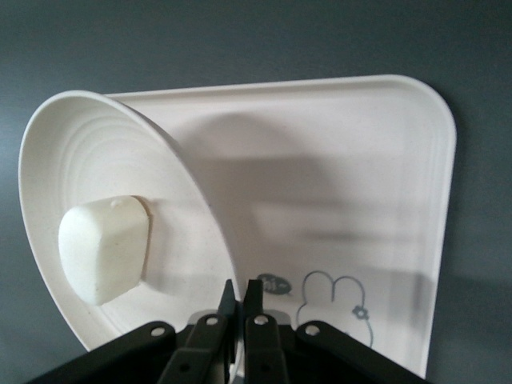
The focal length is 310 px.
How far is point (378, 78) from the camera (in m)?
0.167
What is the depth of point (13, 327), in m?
0.444
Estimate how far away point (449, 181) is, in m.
0.161
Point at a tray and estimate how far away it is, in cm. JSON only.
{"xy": [360, 175], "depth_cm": 18.4}
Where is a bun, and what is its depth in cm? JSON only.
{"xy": [104, 248], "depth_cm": 17.2}
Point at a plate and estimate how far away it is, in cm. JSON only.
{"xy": [96, 159], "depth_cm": 18.8}
